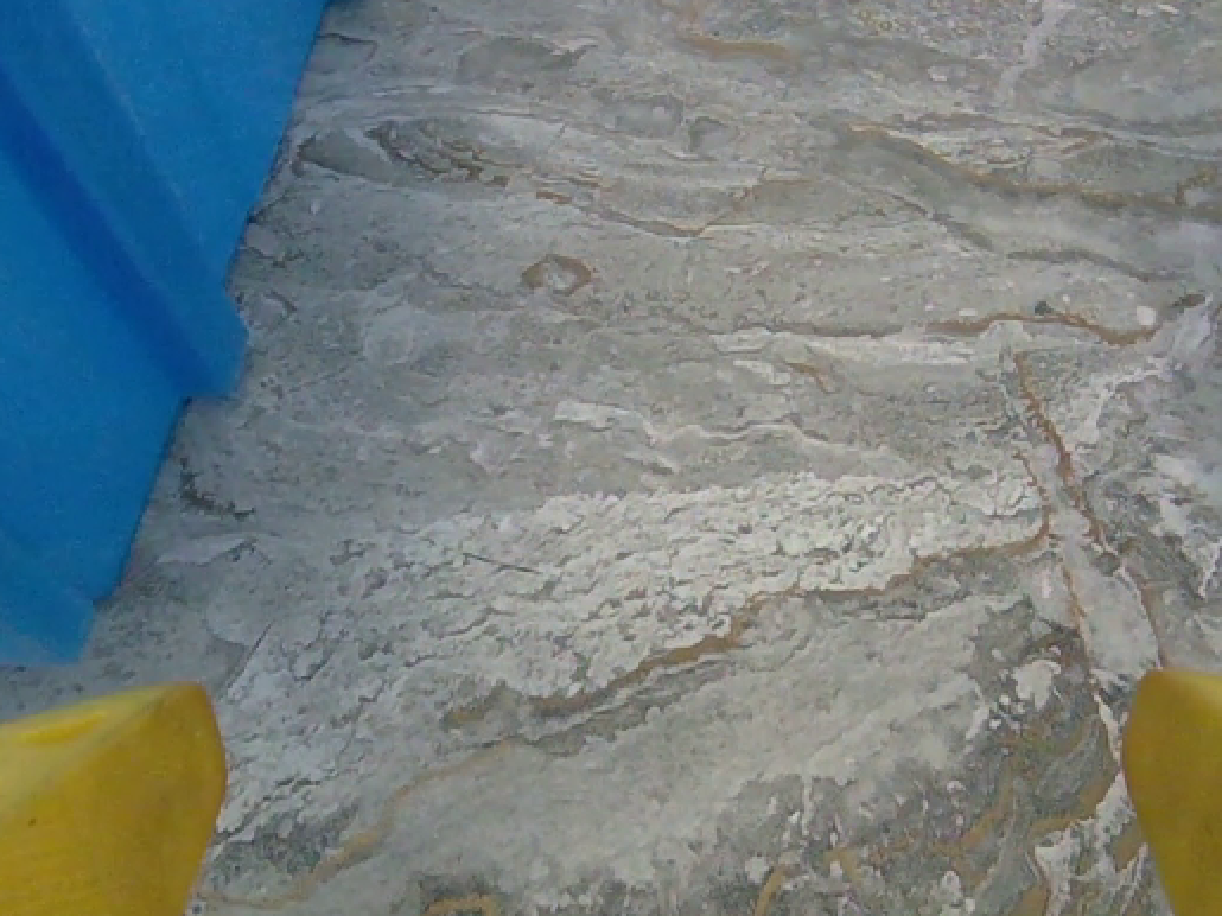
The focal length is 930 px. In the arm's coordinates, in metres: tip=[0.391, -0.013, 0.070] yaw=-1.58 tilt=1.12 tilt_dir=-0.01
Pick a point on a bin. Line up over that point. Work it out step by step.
Bin: pixel (67, 207)
Spot straight below the gripper: (677, 843)
Gap right in the image ≈ -0.089 m
Gap up in the image ≈ 0.073 m
Image right, in the arm's axes = (cos(yaw), sin(yaw)) = (cos(-1.58), sin(-1.58)) = (-0.009, -1.000)
Image up, in the arm's axes = (-sin(yaw), cos(yaw)) = (1.000, -0.009)
Move = gap right × image right + gap up × image up = -0.089 × (-0.009, -1.000) + 0.073 × (1.000, -0.009) = (0.074, 0.088) m
Goal = tip + move = (0.391, -0.013) + (0.074, 0.088) = (0.465, 0.075) m
Length of the move = √(0.074² + 0.088²) = 0.115 m
Lined up already (within 0.02 m)? 0.115 ≥ 0.02, so no
